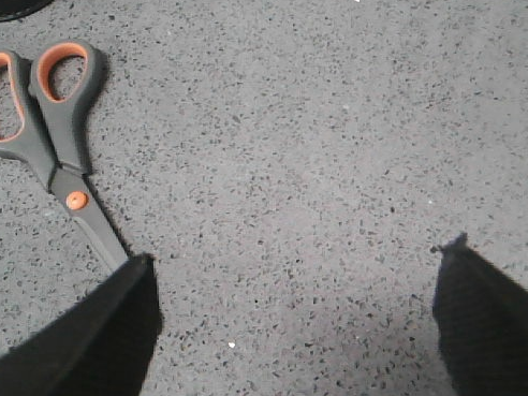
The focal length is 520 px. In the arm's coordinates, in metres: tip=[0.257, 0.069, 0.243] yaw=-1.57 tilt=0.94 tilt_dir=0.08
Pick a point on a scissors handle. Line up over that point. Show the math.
Scissors handle: at (28, 145)
Going straight down, the gripper lands at: (337, 384)
Gap right in the image ≈ -0.158 m
Gap up in the image ≈ 0.124 m
Image right, in the arm's axes = (cos(yaw), sin(yaw)) = (cos(-1.57), sin(-1.57)) = (0.001, -1.000)
Image up, in the arm's axes = (-sin(yaw), cos(yaw)) = (1.000, 0.001)
Move = gap right × image right + gap up × image up = -0.158 × (0.001, -1.000) + 0.124 × (1.000, 0.001) = (0.124, 0.158) m
Target = tip + move = (0.257, 0.069) + (0.124, 0.158) = (0.381, 0.227) m
Distance to move = √(0.124² + 0.158²) = 0.201 m
Lined up already (within 0.02 m)? 0.201 ≥ 0.02, so no
